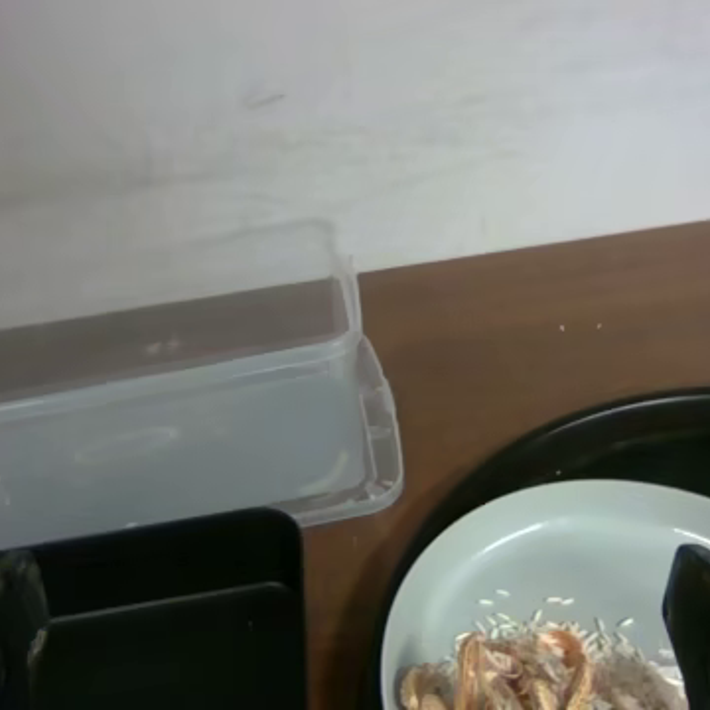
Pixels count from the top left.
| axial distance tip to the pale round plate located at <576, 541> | 15.9 cm |
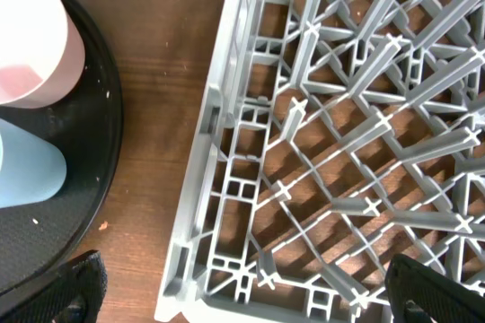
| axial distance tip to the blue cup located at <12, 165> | 11.0 cm |
